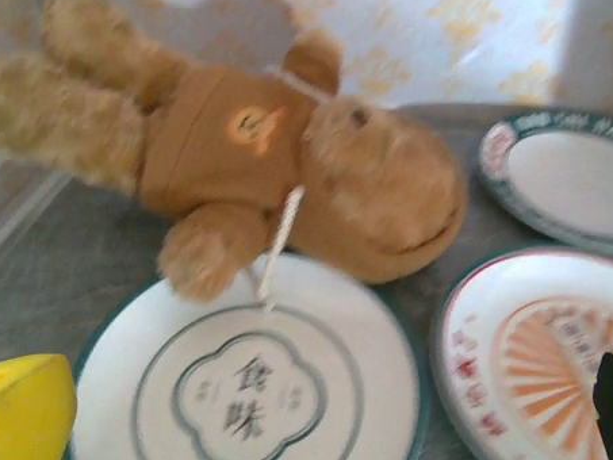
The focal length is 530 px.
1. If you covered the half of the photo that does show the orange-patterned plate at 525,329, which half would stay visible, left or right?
Left.
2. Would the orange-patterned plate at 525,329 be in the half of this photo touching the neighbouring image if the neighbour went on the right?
Yes.
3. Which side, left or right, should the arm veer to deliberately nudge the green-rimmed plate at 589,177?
Right.
